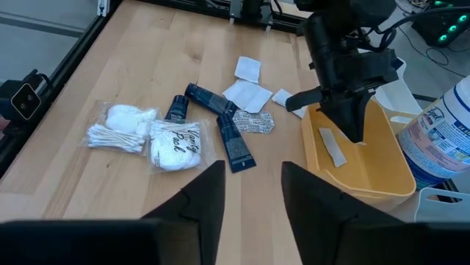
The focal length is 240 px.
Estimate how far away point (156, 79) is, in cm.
48.0
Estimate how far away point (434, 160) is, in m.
0.366
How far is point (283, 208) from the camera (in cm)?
37.2
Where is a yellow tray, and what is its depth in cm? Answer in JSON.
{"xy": [374, 177], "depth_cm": 42.2}
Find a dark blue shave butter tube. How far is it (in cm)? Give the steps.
Position in the image: (242, 162)
Opposite edges: (226, 114), (244, 169)
Span in the image = √((244 − 226)² + (169 − 114)²) = 58 px
Physical span ≈ 10.3 cm
Distance from the camera = focal length × physical span / span in the image = 240 × 10.3 / 58 = 42.6 cm
